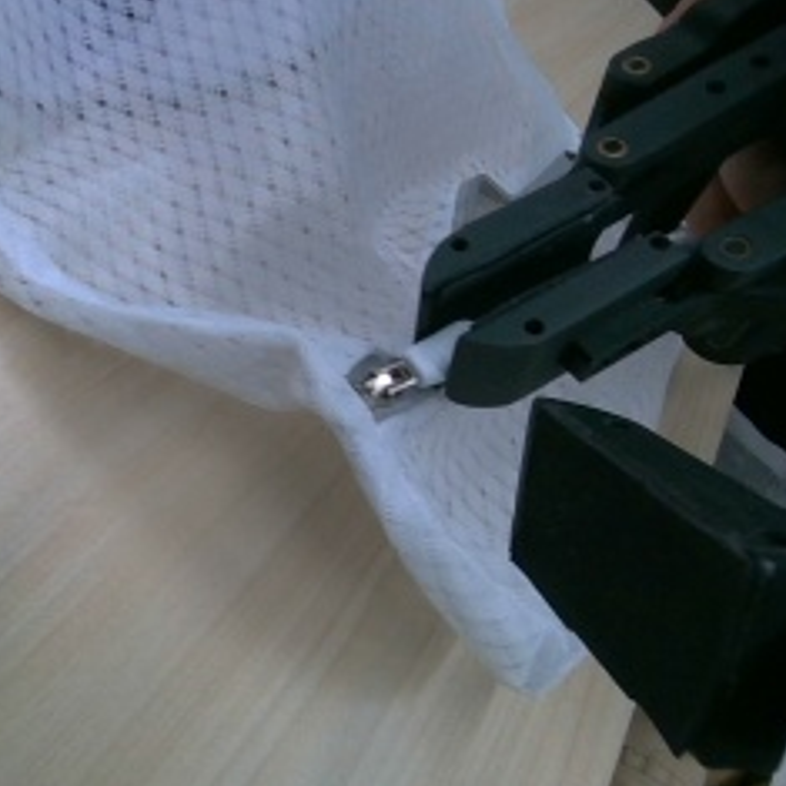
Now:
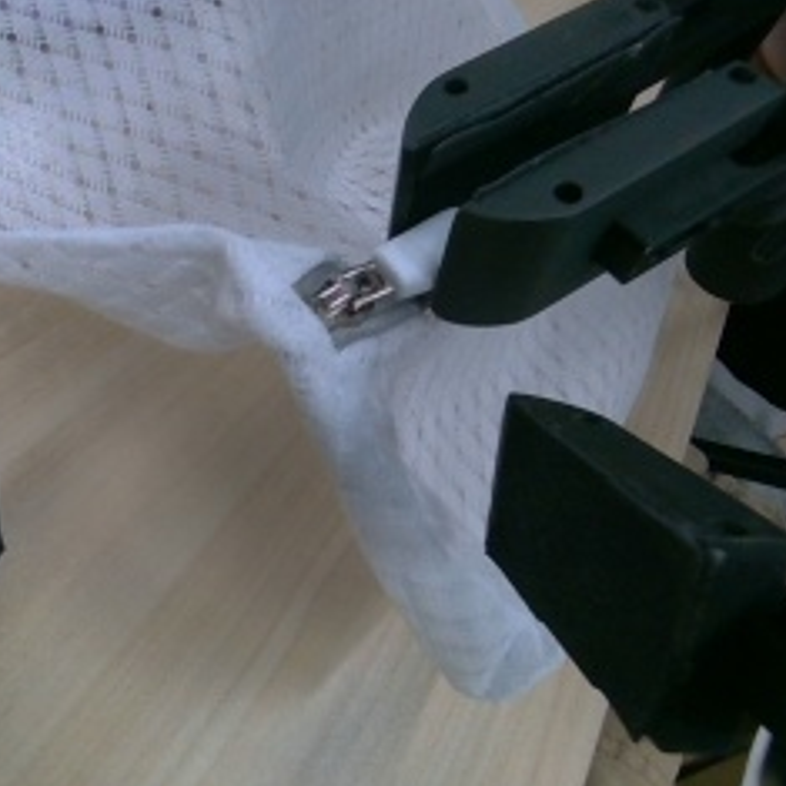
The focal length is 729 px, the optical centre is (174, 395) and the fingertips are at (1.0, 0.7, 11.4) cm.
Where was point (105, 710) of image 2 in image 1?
[204, 668]
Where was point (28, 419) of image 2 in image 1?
[140, 424]
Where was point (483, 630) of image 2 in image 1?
[513, 629]
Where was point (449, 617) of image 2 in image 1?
[483, 619]
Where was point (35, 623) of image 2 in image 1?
[147, 592]
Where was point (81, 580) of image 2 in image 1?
[184, 559]
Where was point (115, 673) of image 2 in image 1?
[211, 638]
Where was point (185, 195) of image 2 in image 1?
[270, 243]
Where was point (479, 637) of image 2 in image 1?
[511, 635]
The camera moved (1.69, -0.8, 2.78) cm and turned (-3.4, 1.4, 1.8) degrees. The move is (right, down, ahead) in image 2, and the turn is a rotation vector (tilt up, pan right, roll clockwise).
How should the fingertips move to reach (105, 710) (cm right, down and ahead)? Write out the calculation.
In image 1: (204, 668)
Lens distortion: small
Corrected for the turn = (204, 668) rotated by (3.4, -1.4, -1.8) degrees = (193, 619)
Shift in y = 619 - 710 = -91 px
Pixels from centre = 619 - 395 = 224 px
Depth = (focal length × move down - pixels from centre × move ahead) / shift = (729 × (-0.8) - 224 × 2.78) / (-91) = (-583.2 - 622.72) / (-91) = -1205.92 / (-91) = 13.3 cm
Right of the camera = (x - centre x) × depth / focal length = (105 - 174) × 13.3 / 729 = -1.3 cm
Down from the camera = (y - centre y) × depth / focal length = (710 - 395) × 13.3 / 729 = 5.7 cm
Offset = (right, down, depth) - fingertips = (-1.3, 5.7, 13.3) - (1.0, 0.7, 11.4) = (-2.3, 5.0, 1.9) cm
Would closing now pinch that exact spot? no
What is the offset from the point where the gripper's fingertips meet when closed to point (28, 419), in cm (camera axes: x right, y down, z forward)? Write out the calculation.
In image 1: (140, 424)
Lens distortion: small
Corrected for the turn = (140, 424) rotated by (3.4, -1.4, -1.8) degrees = (122, 382)
Shift in x = 122 - 28 = 94 px
Pixels from centre = 122 - 174 = -52 px
Depth = (focal length × move right - pixels from centre × move ahead) / shift = (729 × 1.69 - (-52) × 2.78) / 94 = (1232.01 - (-144.56)) / 94 = 1376.57 / 94 = 14.6 cm
Right of the camera = (x - centre x) × depth / focal length = (28 - 174) × 14.6 / 729 = -2.9 cm
Down from the camera = (y - centre y) × depth / focal length = (419 - 395) × 14.6 / 729 = 0.5 cm
Offset = (right, down, depth) - fingertips = (-2.9, 0.5, 14.6) - (1.0, 0.7, 11.4) = (-3.9, -0.2, 3.2) cm
Would closing now pinch that exact spot? no
